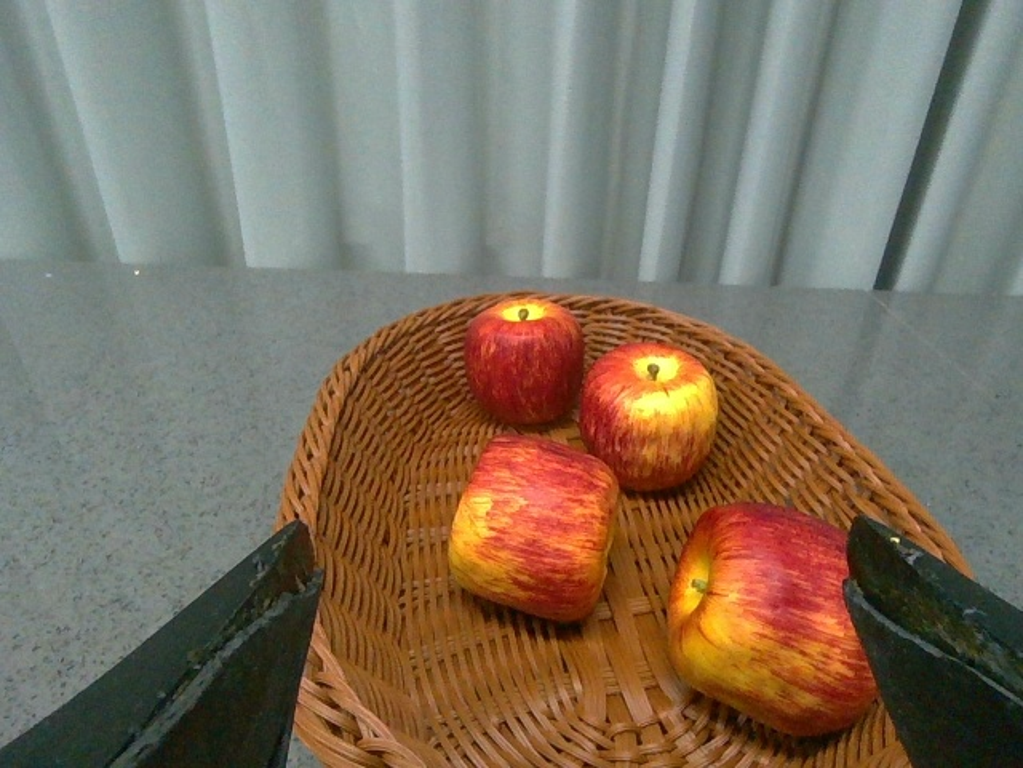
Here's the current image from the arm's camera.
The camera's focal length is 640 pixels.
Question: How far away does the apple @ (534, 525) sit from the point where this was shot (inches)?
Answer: 8.8 inches

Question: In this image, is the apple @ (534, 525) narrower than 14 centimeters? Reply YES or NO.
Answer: YES

